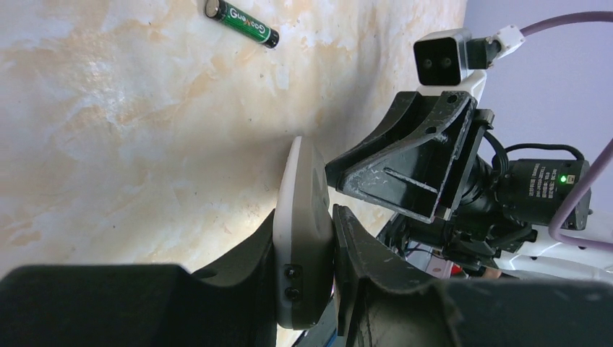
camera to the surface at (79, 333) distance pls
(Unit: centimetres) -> around 3.0 cm
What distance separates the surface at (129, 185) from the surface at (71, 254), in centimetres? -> around 3.2 cm
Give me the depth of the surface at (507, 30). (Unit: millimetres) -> around 241 mm
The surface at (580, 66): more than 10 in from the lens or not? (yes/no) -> yes
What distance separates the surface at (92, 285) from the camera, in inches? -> around 1.3 in
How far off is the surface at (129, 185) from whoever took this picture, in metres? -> around 0.130 m
